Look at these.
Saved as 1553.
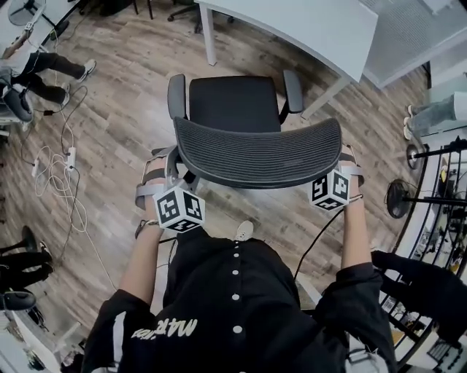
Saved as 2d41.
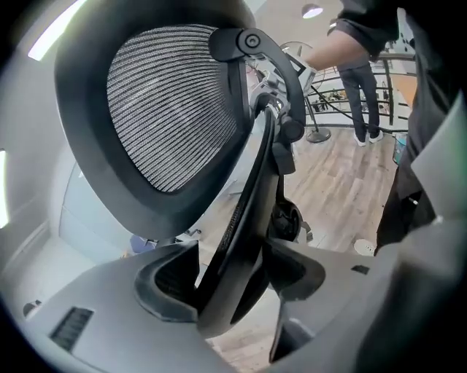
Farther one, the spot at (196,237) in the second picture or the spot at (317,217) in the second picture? spot at (196,237) in the second picture
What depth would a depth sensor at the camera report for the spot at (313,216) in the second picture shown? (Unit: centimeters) 83.0
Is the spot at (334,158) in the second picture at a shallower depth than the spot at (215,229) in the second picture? Yep.
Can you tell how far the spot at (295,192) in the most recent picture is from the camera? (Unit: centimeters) 109.9
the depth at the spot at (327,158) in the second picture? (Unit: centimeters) 105.5
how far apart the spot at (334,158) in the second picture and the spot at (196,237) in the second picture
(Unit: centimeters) 229.9
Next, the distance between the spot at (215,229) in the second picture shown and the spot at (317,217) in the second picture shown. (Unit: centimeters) 134.5
